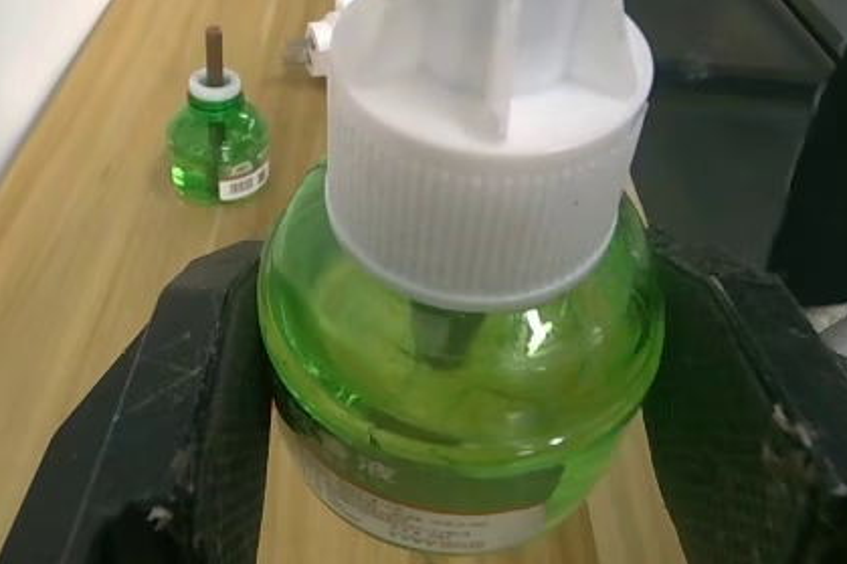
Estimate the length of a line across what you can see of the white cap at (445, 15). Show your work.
Actual size ≈ 2.2 cm
Edges: (344, 13), (627, 20)
Size in pixels = √((627 − 344)² + (20 − 13)²) = 283 px
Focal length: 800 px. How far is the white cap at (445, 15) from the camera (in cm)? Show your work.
Depth = focal length × actual size ÷ size in pixels = 800 × 2.2 ÷ 283 = 6.2 cm
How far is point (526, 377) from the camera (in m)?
0.069
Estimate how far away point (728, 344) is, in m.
0.069
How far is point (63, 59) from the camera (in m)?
0.428
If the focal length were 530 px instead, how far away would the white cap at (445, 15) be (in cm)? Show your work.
Depth = focal length × actual size ÷ size in pixels = 530 × 2.2 ÷ 283 = 4.1 cm
